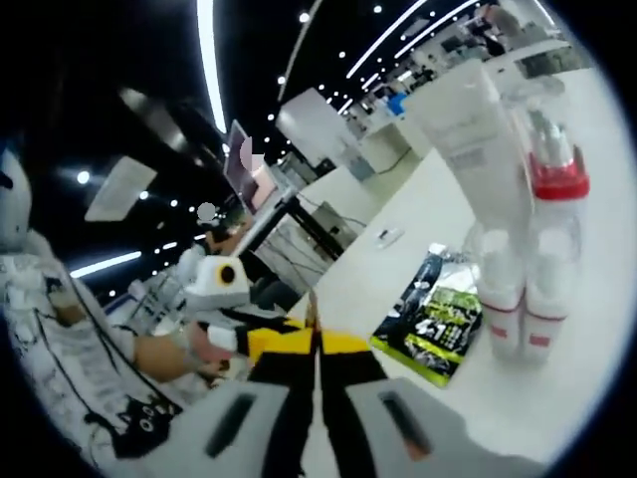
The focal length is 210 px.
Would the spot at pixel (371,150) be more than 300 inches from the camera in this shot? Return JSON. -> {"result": false}
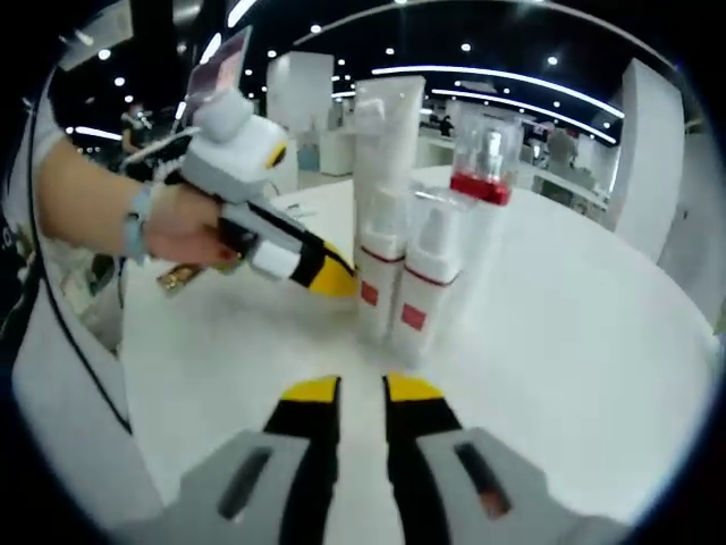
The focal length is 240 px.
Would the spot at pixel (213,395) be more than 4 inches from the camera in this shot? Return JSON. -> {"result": true}
